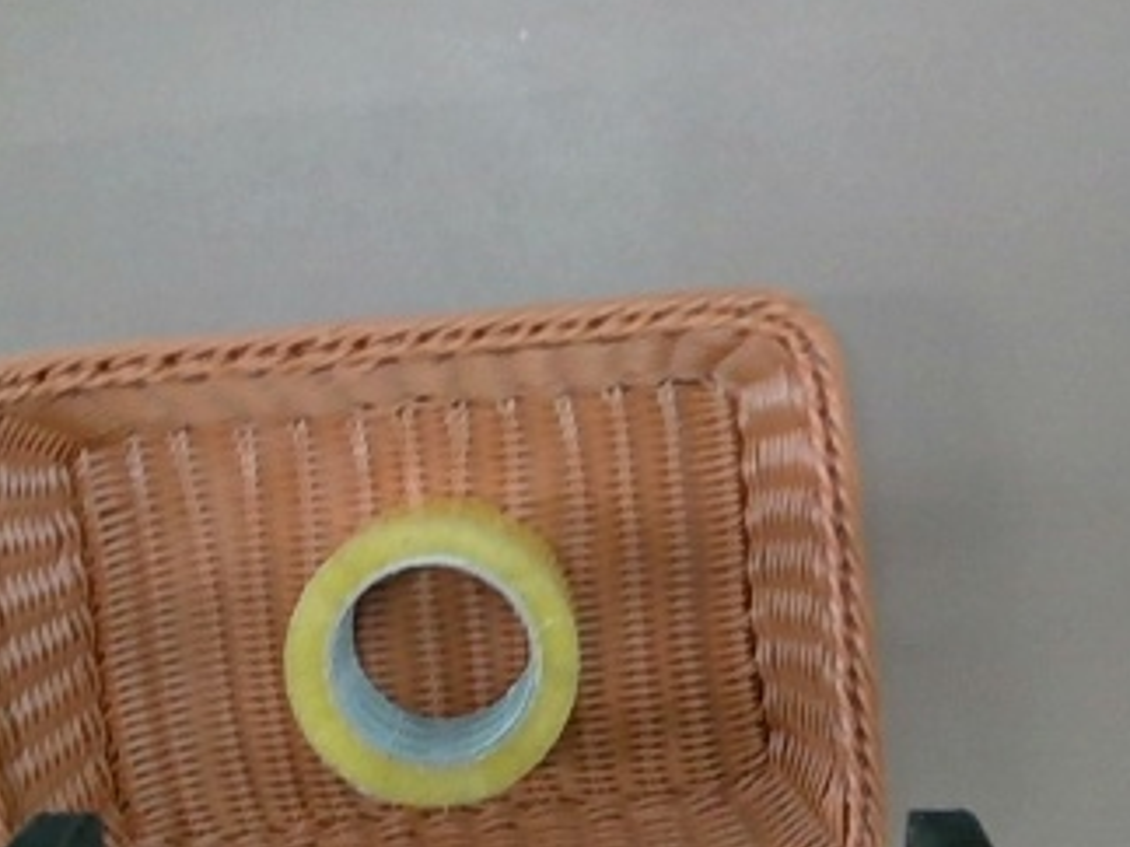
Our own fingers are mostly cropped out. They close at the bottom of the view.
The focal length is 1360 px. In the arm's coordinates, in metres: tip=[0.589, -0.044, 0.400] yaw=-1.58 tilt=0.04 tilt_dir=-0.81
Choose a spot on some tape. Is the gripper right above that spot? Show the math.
Tape: at (439, 775)
Going straight down, the gripper lands at: (546, 419)
Offset right in the picture ≈ -0.044 m
Offset up in the picture ≈ -0.130 m
Picture right, in the arm's axes = (cos(yaw), sin(yaw)) = (cos(-1.58), sin(-1.58)) = (-0.009, -1.000)
Picture up, in the arm's axes = (-sin(yaw), cos(yaw)) = (1.000, -0.009)
Move = offset right × picture right + offset up × picture up = -0.044 × (-0.009, -1.000) + (-0.130) × (1.000, -0.009) = (-0.130, 0.045) m
Goal = tip + move = (0.589, -0.044) + (-0.130, 0.045) = (0.459, 0.001) m
Length of the move = √((-0.130)² + 0.045²) = 0.138 m
Lined up (within 0.02 m)? 0.138 ≥ 0.02, so no
